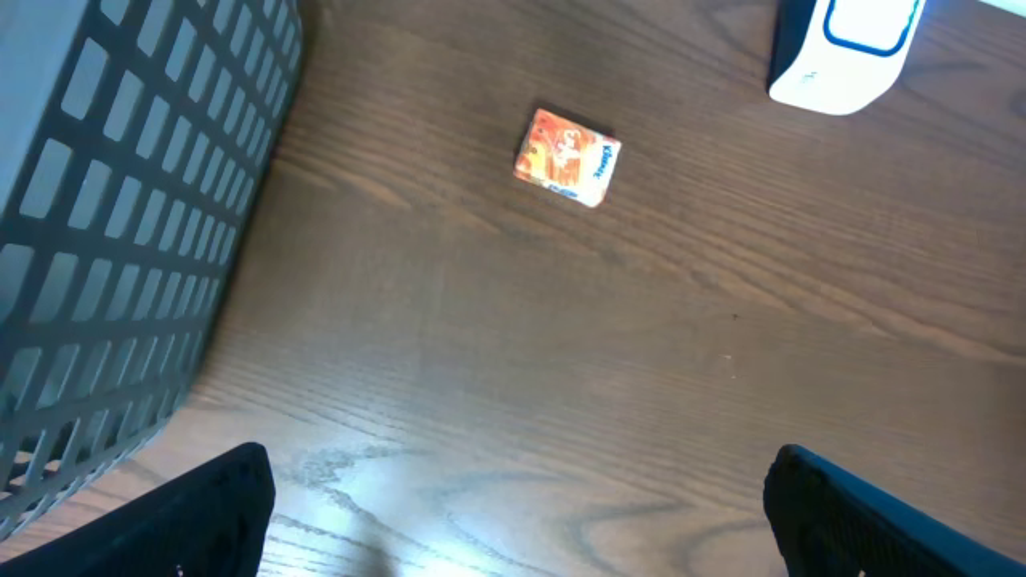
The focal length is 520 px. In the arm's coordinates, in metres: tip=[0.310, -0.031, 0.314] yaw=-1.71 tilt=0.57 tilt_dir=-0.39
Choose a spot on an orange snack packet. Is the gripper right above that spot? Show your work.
Orange snack packet: pixel (568, 154)
Spot straight below the gripper: (449, 370)
Error right in the image ≈ 0.089 m
Error up in the image ≈ 0.172 m
Image right, in the arm's axes = (cos(yaw), sin(yaw)) = (cos(-1.71), sin(-1.71)) = (-0.139, -0.990)
Image up, in the arm's axes = (-sin(yaw), cos(yaw)) = (0.990, -0.139)
Move = error right × image right + error up × image up = 0.089 × (-0.139, -0.990) + 0.172 × (0.990, -0.139) = (0.158, -0.112) m
Goal = tip + move = (0.310, -0.031) + (0.158, -0.112) = (0.468, -0.143) m
Distance to move = √(0.158² + (-0.112)²) = 0.194 m
Lined up (within 0.02 m)? 0.194 ≥ 0.02, so no
